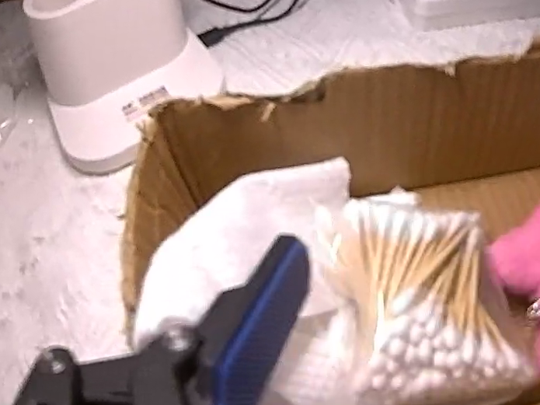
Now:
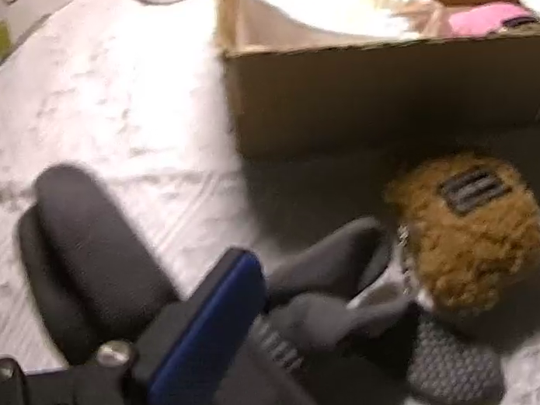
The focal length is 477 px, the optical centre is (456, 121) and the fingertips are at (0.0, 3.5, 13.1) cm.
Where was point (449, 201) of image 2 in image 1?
out of view
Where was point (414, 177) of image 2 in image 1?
out of view
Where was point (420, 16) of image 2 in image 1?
[451, 266]
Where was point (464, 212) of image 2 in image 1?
out of view
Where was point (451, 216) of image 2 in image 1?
out of view
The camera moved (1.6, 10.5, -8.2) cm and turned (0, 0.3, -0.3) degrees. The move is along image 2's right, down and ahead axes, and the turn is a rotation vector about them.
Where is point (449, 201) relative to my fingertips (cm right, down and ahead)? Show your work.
Same point in image 1: out of view, so can't triangulate
Depth by eye ≈ 17.2 cm
Right of the camera = (x - centre x) × depth / focal length = (449 - 456) × 17.2 / 477 = -0.3 cm
Down from the camera = (y - centre y) × depth / focal length = (201 - 121) × 17.2 / 477 = 2.9 cm
Offset = (right, down, depth) - fingertips = (-0.3, 2.9, 17.2) - (0.0, 3.5, 13.1) = (-0.3, -0.6, 4.1) cm
Is that point where the fingertips would close? no
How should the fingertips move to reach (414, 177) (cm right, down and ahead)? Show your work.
Same point in image 1: out of view, so can't triangulate
Depth by eye ≈ 18.0 cm
Right of the camera = (x - centre x) × depth / focal length = (414 - 456) × 18.0 / 477 = -1.6 cm
Down from the camera = (y - centre y) × depth / focal length = (177 - 121) × 18.0 / 477 = 2.1 cm
Offset = (right, down, depth) - fingertips = (-1.6, 2.1, 18.0) - (0.0, 3.5, 13.1) = (-1.6, -1.4, 4.9) cm
Is that point where the fingertips would close? no
